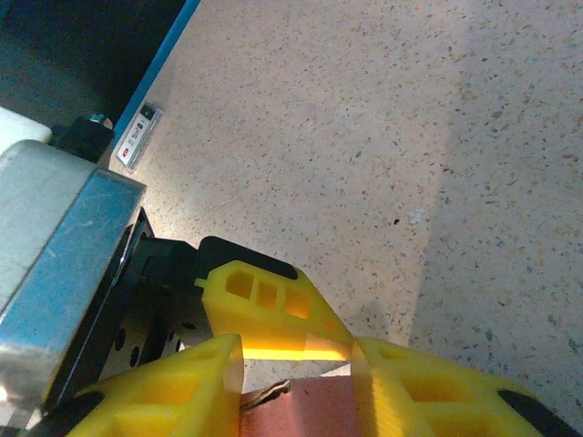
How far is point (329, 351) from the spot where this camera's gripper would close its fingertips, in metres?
0.045

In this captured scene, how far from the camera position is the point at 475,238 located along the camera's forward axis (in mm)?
184

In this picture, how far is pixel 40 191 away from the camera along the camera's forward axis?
0.062 metres

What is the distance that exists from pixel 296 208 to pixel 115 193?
0.200 meters

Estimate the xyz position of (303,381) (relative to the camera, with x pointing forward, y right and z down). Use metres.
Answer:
(0.085, 0.003, 0.038)

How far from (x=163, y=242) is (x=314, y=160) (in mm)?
166

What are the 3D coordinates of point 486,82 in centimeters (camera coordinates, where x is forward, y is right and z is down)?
(20.4, 11.2, -8.1)

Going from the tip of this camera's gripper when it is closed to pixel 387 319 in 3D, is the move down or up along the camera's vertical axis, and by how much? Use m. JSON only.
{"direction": "down", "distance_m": 0.020}

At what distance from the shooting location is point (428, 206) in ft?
0.671

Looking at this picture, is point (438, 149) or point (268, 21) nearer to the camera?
point (438, 149)

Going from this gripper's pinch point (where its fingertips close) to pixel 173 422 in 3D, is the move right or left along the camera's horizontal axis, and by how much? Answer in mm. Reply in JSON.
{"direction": "left", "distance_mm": 21}

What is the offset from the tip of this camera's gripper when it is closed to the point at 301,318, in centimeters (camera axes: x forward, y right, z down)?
(4.2, 0.2, 0.2)

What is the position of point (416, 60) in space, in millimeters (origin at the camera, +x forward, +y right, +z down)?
(239, 83, -109)

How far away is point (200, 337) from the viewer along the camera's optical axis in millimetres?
143

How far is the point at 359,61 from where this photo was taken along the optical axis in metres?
0.271

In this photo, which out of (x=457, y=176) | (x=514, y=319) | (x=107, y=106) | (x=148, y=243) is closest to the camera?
(x=148, y=243)

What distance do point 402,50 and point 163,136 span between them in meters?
0.304

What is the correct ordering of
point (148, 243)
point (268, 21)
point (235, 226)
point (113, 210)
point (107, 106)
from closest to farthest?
point (113, 210)
point (148, 243)
point (235, 226)
point (268, 21)
point (107, 106)

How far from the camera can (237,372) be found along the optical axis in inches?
3.30

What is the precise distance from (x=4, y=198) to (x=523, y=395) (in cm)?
9.6

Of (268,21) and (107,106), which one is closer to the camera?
(268,21)

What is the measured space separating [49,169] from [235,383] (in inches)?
2.31

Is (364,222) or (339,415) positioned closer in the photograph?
(339,415)

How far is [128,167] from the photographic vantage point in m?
0.462

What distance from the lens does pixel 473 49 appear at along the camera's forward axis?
0.706ft

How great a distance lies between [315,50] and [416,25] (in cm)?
9.1

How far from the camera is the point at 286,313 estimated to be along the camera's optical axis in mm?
128
